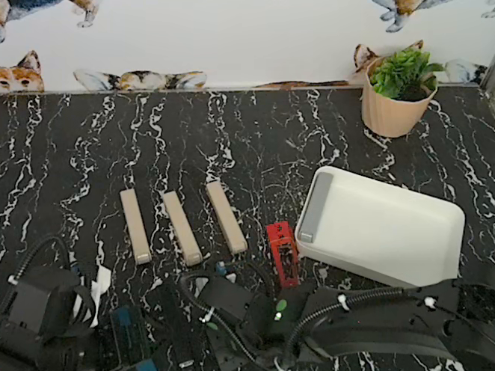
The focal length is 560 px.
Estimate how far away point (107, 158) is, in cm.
112.6
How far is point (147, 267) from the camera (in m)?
0.969
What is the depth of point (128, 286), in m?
0.947
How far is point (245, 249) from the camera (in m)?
0.978
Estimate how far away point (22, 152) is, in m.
1.142
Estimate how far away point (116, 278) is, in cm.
95.7
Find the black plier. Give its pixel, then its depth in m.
(185, 347), 0.880 m
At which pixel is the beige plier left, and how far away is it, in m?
(139, 232), 0.983 m
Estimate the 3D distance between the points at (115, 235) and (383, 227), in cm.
49.0
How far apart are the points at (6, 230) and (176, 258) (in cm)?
32.1
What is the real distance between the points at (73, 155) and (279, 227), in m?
0.441
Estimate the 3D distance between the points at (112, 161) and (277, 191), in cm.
33.5
